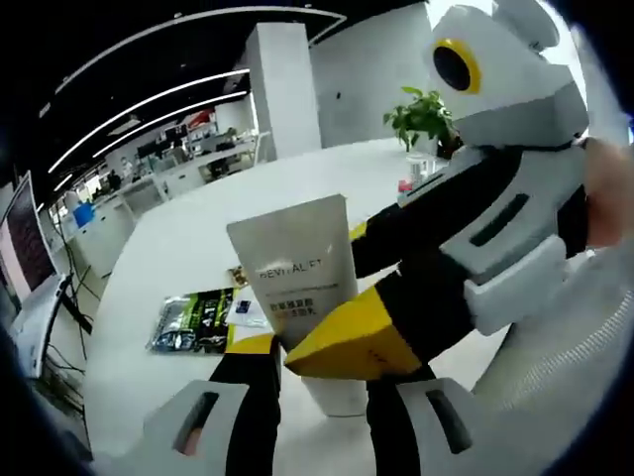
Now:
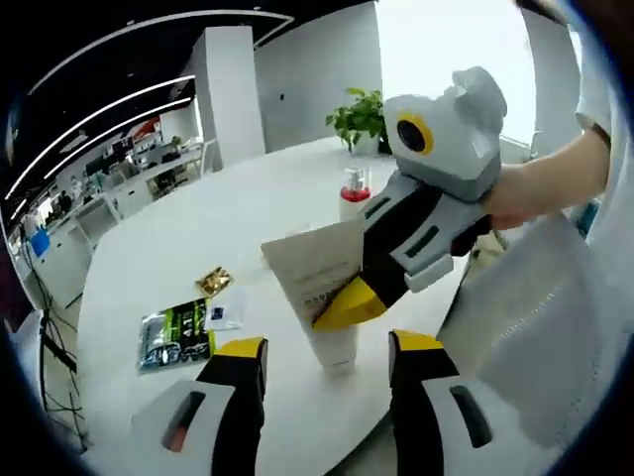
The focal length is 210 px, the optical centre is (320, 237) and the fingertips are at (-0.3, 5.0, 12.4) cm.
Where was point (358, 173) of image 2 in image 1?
[419, 164]
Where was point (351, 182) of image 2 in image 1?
[410, 175]
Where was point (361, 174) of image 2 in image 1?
[423, 165]
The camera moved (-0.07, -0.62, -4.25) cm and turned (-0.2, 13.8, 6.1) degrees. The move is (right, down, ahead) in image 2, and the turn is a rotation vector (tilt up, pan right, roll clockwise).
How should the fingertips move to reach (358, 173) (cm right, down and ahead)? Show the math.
Same point in image 1: (419, 164)
Lens distortion: too large to triangulate
Depth ≈ 27.5 cm
Right of the camera ≈ 5.1 cm
Down from the camera ≈ -8.9 cm
From the fingertips = (right, down, depth) - fingertips = (5.1, -8.9, 27.5) - (-0.3, 5.0, 12.4) = (5.4, -13.9, 15.1) cm
Would the fingertips close on that exact spot? no
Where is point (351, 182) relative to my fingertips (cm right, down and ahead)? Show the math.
Same point in image 1: (410, 175)
Lens distortion: too large to triangulate
Depth ≈ 28.3 cm
Right of the camera ≈ 4.2 cm
Down from the camera ≈ -7.6 cm
From the fingertips = (right, down, depth) - fingertips = (4.2, -7.6, 28.3) - (-0.3, 5.0, 12.4) = (4.5, -12.6, 15.9) cm
Would the fingertips close on that exact spot? no
